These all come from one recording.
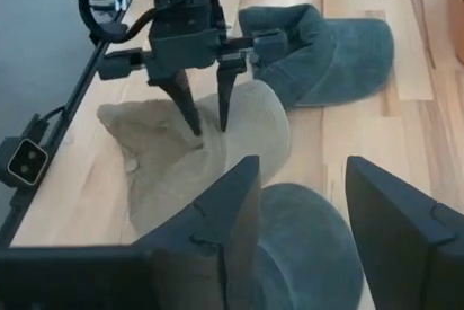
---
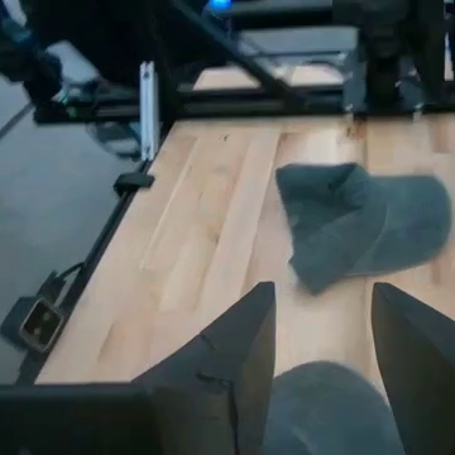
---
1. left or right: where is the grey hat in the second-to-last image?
right
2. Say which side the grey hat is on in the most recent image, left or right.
right
